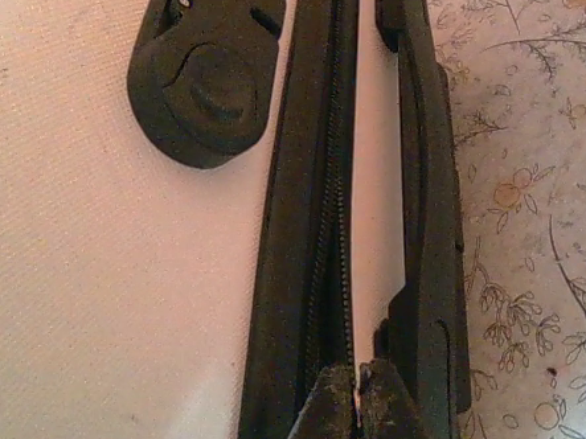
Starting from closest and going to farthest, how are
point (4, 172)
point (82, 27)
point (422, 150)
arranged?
1. point (4, 172)
2. point (82, 27)
3. point (422, 150)

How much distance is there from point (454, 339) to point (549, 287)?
44mm

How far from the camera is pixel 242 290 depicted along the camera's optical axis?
174mm

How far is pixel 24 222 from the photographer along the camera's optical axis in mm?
132

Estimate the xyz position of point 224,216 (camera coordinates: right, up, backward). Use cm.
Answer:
(-2.3, 0.1, -17.6)

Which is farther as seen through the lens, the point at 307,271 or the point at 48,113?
the point at 307,271

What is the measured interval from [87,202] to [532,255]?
0.165 metres

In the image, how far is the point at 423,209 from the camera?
206 millimetres

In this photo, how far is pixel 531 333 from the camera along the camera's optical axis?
7.50 inches

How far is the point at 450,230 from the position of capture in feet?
0.677

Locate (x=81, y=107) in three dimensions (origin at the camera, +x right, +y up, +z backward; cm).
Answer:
(-5.8, 3.1, -14.9)

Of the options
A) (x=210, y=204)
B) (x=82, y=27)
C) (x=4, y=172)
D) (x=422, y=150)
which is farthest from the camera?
(x=422, y=150)

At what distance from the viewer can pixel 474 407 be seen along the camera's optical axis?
197 mm

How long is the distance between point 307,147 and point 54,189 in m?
0.093

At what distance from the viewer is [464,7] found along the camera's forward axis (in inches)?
11.38

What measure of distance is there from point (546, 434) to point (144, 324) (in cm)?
14.1

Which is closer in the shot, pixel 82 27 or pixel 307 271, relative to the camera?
pixel 82 27

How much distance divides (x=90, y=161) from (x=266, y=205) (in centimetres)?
6.3

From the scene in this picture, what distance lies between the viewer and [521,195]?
0.216 meters

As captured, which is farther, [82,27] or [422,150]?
[422,150]

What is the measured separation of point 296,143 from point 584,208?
0.116 metres

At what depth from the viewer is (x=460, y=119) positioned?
0.259 meters

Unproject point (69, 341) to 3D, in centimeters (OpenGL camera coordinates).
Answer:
(-5.5, -3.0, -13.3)
